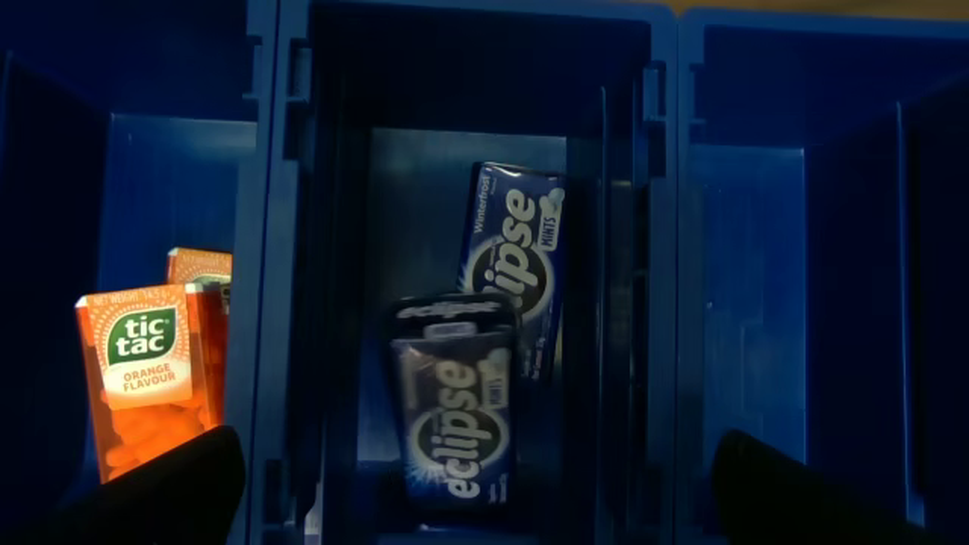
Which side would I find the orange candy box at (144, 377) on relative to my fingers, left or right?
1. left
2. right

1

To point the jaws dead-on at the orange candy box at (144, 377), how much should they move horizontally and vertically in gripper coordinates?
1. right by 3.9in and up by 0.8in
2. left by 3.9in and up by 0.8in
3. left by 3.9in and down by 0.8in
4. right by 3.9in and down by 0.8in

3

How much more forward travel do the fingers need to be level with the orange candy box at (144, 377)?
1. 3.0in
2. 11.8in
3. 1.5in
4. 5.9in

3

